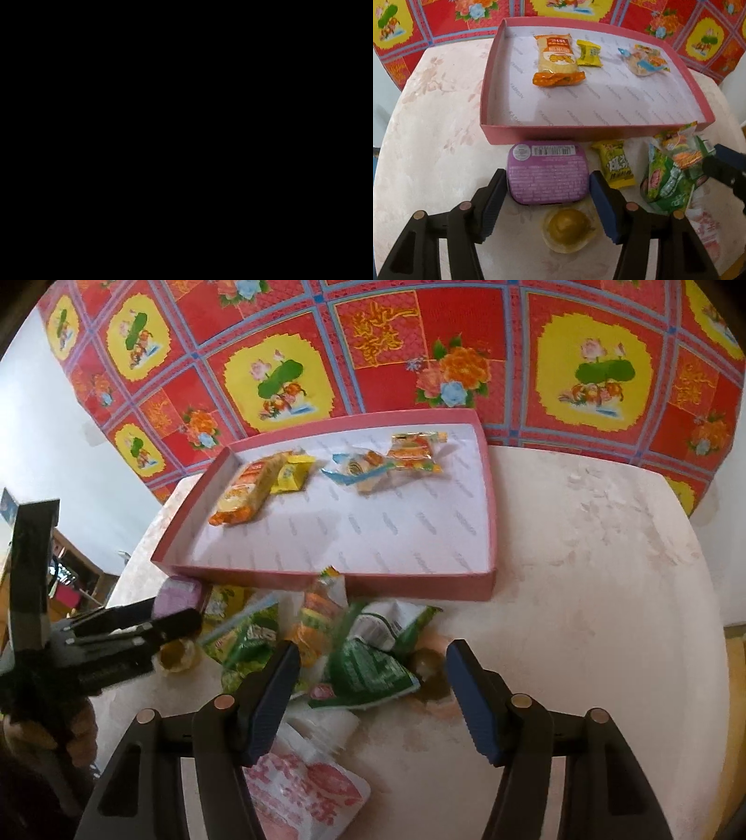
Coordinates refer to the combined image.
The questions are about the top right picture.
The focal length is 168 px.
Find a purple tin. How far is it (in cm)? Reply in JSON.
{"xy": [547, 171], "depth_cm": 11.1}
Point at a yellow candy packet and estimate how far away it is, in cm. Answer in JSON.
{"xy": [615, 165], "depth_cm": 12.0}
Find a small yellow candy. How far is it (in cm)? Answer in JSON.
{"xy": [589, 53], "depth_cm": 18.5}
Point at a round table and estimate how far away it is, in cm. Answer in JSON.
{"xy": [426, 151], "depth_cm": 12.4}
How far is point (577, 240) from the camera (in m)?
0.097
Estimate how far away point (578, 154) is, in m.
0.119
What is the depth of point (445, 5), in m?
0.151
